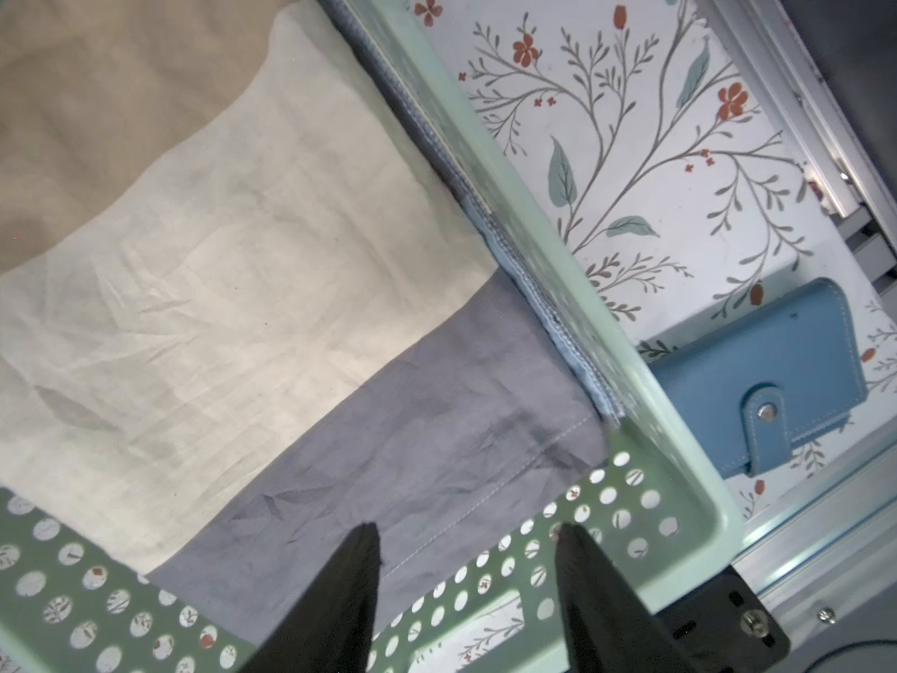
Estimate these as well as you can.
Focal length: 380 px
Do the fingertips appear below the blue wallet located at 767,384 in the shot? Yes.
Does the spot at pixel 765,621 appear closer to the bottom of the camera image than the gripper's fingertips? Yes.
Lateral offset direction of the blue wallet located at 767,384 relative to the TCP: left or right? Hmm, right.
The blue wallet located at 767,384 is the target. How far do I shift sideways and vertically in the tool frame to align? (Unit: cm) It's 15.1 centimetres right and 2.3 centimetres down.
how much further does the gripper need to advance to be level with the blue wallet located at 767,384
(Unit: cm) Estimated 10.3 centimetres.
